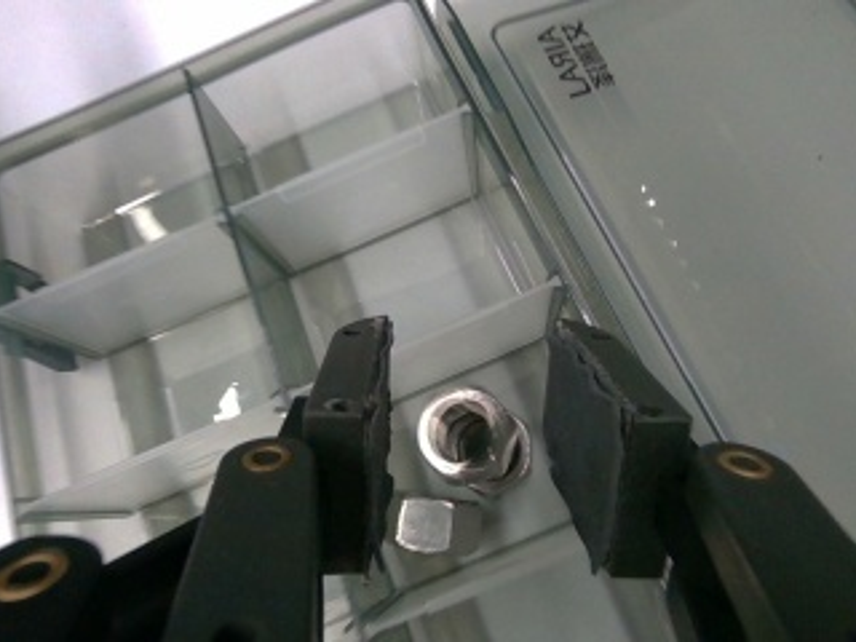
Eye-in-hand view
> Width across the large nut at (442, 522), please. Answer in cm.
1.2 centimetres
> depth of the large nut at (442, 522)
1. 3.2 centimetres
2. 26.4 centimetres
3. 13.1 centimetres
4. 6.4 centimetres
3.
